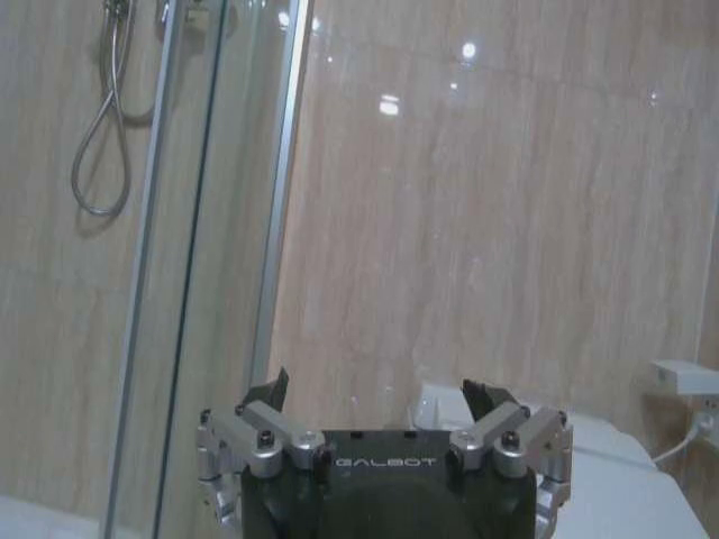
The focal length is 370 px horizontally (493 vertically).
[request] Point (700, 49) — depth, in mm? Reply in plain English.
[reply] Point (700, 49) has a depth from the camera of 893 millimeters.
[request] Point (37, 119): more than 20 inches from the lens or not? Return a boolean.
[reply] true
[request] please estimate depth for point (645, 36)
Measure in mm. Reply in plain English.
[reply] Along the camera's viewing axis, point (645, 36) is 899 millimeters out.
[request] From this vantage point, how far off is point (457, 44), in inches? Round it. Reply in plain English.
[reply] In camera coordinates, point (457, 44) has a depth of 36 inches.
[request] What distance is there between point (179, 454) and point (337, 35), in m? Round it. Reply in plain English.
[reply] In the real scene, point (179, 454) and point (337, 35) are separated by 0.80 meters, point to point.
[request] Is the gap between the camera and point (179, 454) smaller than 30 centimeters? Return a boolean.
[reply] false
